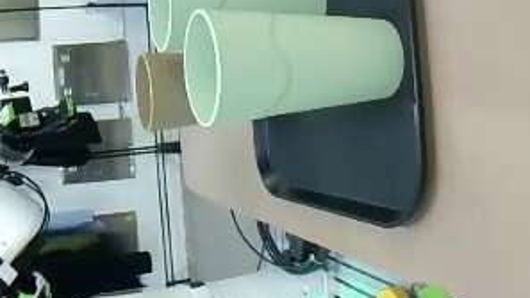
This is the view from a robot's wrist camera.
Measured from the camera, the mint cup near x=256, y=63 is 0.45 metres away.
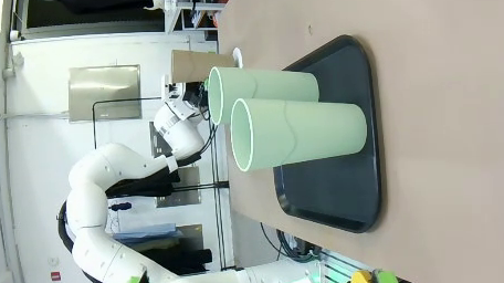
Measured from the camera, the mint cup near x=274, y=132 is 0.44 metres away.
